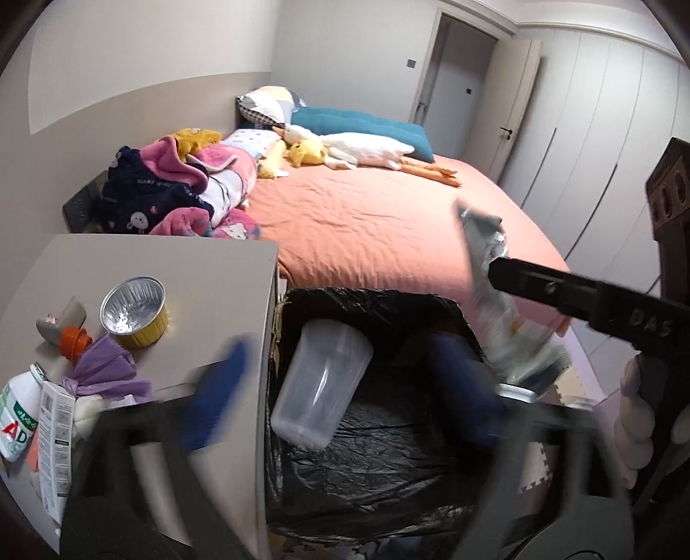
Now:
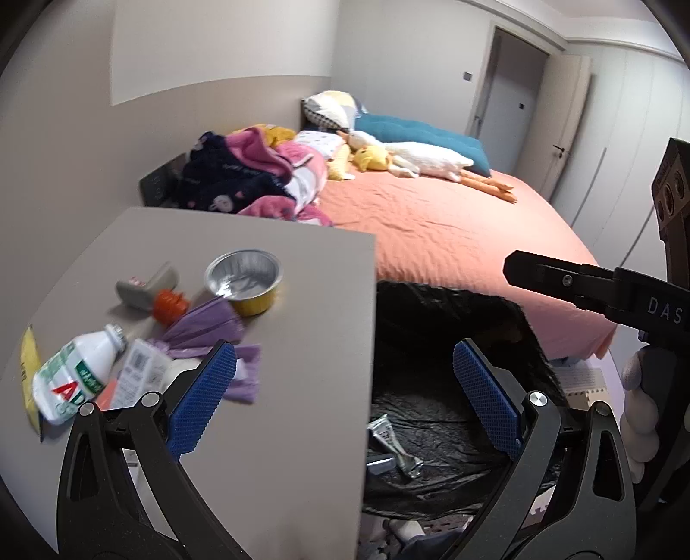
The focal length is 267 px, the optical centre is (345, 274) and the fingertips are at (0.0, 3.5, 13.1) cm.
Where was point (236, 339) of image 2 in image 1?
[130, 372]
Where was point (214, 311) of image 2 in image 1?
[105, 347]
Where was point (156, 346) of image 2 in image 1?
[63, 385]
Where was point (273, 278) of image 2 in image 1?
[159, 307]
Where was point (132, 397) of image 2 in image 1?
[48, 436]
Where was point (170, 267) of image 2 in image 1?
[76, 301]
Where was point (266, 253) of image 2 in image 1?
[154, 281]
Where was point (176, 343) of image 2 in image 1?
[82, 380]
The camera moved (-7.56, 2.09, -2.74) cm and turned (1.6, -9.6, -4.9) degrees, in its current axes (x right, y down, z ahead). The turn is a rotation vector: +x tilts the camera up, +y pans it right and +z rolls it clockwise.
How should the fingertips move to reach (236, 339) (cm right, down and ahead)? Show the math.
In image 1: (130, 372)
Lens distortion: too large to triangulate
Estimated depth: about 23.8 cm
Right of the camera: about -10.7 cm
Down from the camera: about 6.3 cm
Offset = (right, down, depth) - fingertips = (-10.7, 6.3, 23.8) - (0.0, 3.5, 13.1) = (-10.7, 2.8, 10.7) cm
Between the fingers? no
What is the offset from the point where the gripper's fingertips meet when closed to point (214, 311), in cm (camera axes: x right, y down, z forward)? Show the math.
In image 1: (105, 347)
Lens distortion: too large to triangulate
Estimated depth: about 21.9 cm
Right of the camera: about -11.8 cm
Down from the camera: about 3.3 cm
Offset = (right, down, depth) - fingertips = (-11.8, 3.3, 21.9) - (0.0, 3.5, 13.1) = (-11.8, -0.2, 8.8) cm
Between the fingers? no
